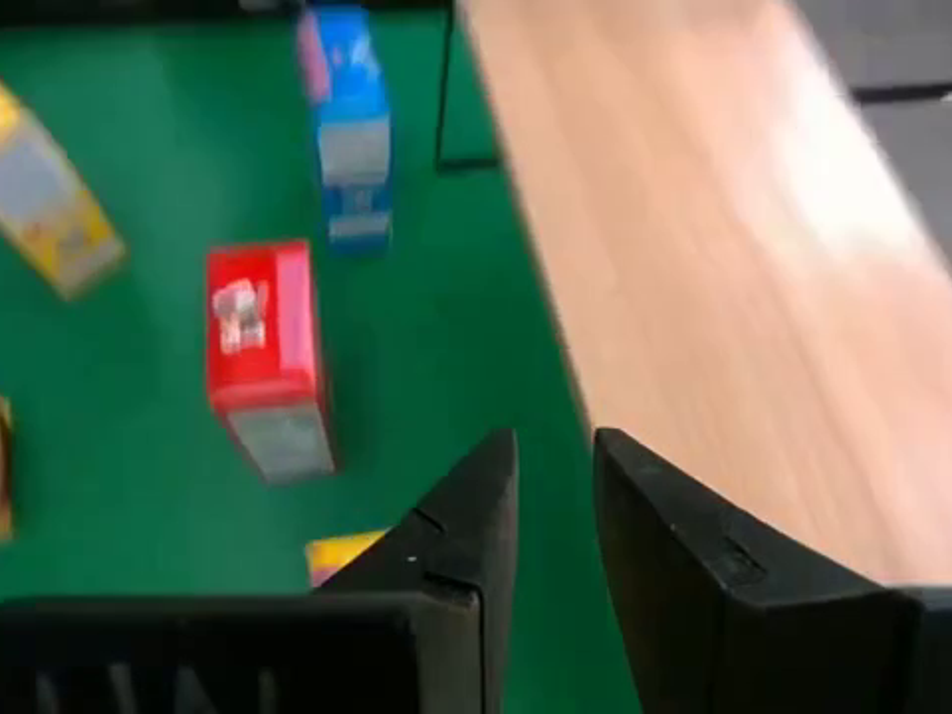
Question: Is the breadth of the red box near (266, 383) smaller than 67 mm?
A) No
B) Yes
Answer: B

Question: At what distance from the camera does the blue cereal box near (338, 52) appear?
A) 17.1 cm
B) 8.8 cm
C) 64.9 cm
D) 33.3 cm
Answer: D

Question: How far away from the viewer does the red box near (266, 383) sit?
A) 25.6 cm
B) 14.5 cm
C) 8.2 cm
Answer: A

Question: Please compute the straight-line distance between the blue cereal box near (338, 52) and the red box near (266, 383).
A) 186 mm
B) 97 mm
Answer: A

